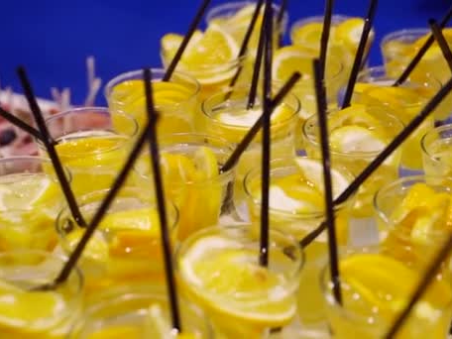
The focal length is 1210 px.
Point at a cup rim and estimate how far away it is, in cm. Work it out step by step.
Location: (244, 232)
Opposite edges: (181, 242), (305, 258)
Size in the image = √((305 - 181)² + (258 - 242)²) = 125 px
Real size ≈ 6.7 cm
Distance = focal length × real size / size in the image = 1210 × 6.7 / 125 = 64.9 cm
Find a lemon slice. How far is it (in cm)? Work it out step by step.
Location: (235, 282)
Opposite edges: (186, 251), (292, 317)
Size in the image = √((292 - 186)² + (317 - 251)²) = 125 px
Real size ≈ 6.5 cm
Distance = focal length × real size / size in the image = 1210 × 6.5 / 125 = 62.9 cm
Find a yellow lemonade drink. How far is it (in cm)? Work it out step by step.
Location: (302, 218)
Opposite edges: (290, 159), (322, 321)
Size in the image = √((322 - 290)² + (321 - 159)²) = 165 px
Real size ≈ 9.5 cm
Distance = focal length × real size / size in the image = 1210 × 9.5 / 165 = 69.7 cm
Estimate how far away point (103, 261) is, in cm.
65.9
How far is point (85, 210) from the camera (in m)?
0.700
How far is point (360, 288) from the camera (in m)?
0.623
